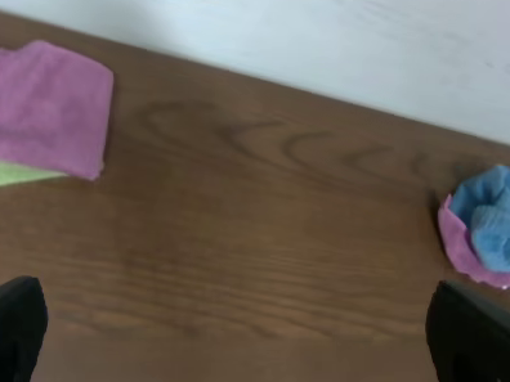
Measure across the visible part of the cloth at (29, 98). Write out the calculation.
Real size: about 12.1 cm
Edge pixels: (15, 163), (42, 41)
Size in the image = sqrt((42 - 15)^2 + (163 - 41)^2) = 125 px
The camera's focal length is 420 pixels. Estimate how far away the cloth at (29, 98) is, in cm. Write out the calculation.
Distance = focal length * real size / size in the image = 420 * 12.1 / 125 = 40.7 cm
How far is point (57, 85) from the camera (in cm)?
41.1
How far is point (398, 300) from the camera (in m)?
0.561
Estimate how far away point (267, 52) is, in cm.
60.7
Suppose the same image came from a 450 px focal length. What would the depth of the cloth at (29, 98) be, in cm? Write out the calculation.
Distance = focal length * real size / size in the image = 450 * 12.1 / 125 = 43.6 cm
